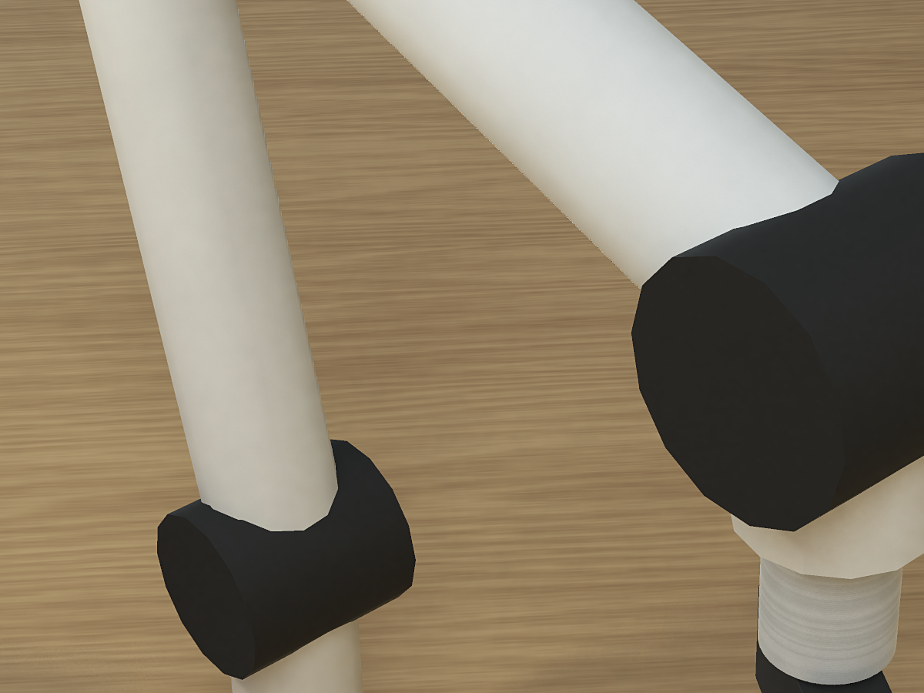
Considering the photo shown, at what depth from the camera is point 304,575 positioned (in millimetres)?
1023

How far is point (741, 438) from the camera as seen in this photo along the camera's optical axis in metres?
0.636

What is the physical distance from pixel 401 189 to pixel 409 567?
72.8cm

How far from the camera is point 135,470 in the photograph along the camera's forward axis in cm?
142.9

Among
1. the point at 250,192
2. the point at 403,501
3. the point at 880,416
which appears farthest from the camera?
the point at 403,501

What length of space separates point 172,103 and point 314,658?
30.6cm

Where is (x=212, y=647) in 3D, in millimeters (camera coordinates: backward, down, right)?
(-1061, 155, -128)

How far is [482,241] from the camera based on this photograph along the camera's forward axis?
167.6cm

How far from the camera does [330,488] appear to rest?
1039 mm

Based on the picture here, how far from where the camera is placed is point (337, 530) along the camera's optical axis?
1036mm

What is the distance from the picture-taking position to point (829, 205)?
0.637 metres

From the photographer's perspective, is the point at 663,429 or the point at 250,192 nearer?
the point at 663,429

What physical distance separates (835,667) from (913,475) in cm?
8.6

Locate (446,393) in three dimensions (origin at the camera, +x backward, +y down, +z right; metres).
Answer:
(-1.499, 0.034, -0.011)

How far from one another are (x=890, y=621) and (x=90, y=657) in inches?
27.18

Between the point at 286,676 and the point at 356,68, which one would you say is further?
the point at 356,68

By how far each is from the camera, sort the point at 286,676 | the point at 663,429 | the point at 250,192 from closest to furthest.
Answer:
the point at 663,429 < the point at 250,192 < the point at 286,676

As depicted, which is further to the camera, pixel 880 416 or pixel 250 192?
pixel 250 192

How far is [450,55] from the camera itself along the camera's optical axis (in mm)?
715

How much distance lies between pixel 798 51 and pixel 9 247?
76.5 cm

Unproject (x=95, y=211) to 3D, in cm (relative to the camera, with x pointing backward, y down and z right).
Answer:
(-172.9, -11.3, -30.6)

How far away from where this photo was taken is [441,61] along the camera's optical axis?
0.719 m

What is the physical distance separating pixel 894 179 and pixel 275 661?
0.511 meters
